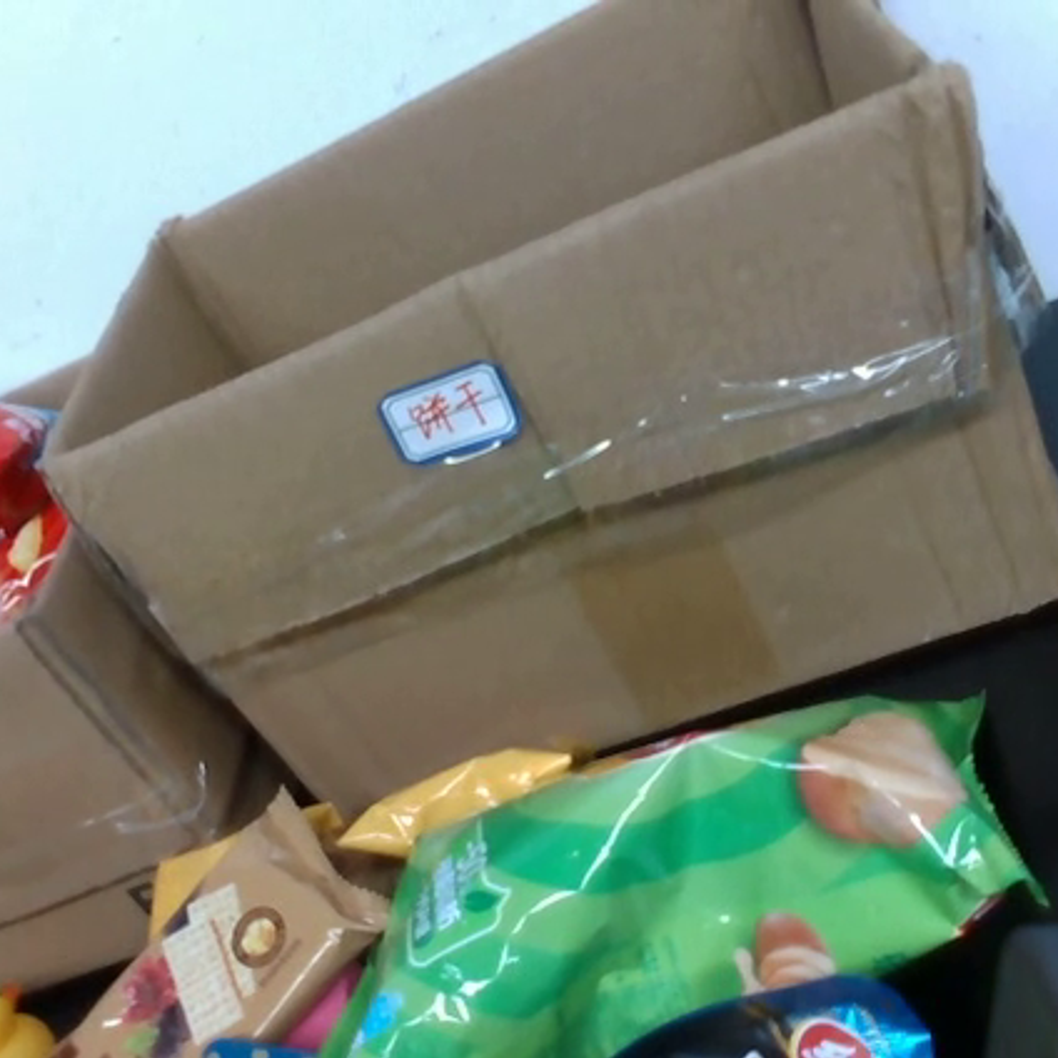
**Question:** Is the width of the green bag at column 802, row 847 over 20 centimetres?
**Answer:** no

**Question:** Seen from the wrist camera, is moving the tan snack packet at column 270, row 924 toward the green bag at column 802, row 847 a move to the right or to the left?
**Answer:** right

